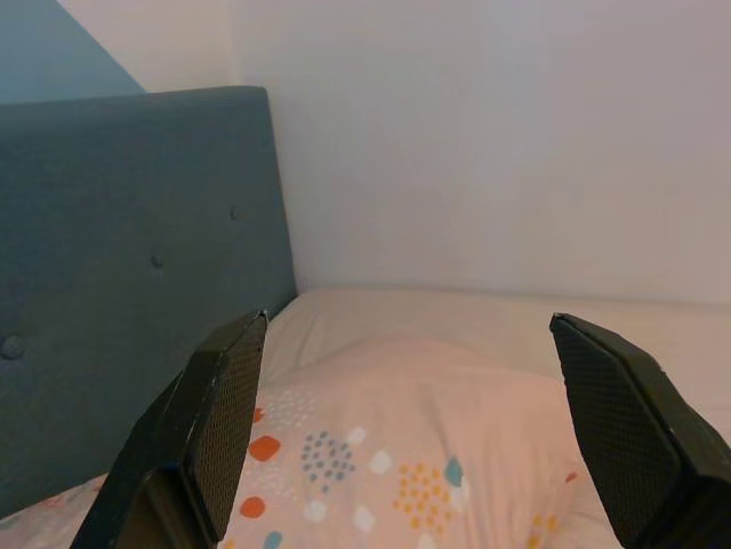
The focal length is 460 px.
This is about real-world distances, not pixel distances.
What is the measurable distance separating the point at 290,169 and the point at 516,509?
0.775 meters

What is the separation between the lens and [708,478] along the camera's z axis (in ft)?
0.209

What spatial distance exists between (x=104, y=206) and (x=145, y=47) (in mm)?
349

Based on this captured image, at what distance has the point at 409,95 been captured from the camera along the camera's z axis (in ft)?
2.899

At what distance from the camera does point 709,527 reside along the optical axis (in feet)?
0.215

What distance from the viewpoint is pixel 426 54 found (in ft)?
2.793

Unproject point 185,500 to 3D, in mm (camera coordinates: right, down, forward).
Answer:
(-27, 35, 69)

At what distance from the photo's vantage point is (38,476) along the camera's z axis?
0.455 metres

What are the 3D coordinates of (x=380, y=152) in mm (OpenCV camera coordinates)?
(32, -232, 936)

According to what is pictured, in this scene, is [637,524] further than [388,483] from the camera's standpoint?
No

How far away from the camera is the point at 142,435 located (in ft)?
0.231

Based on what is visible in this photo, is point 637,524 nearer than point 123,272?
Yes

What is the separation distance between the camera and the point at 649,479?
2.87 inches

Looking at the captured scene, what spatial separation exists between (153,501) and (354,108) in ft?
3.021

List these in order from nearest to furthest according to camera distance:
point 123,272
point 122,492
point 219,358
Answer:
point 122,492 < point 219,358 < point 123,272

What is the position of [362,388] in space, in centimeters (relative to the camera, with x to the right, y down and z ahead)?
(-0.3, 13.1, 50.6)

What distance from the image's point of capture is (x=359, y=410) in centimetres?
47.6

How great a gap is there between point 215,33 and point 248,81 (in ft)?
0.340

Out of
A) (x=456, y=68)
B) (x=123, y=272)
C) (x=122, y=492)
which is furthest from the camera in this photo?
(x=456, y=68)

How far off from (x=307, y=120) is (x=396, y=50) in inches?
8.73

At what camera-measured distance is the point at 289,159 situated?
991 mm

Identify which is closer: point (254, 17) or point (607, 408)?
point (607, 408)
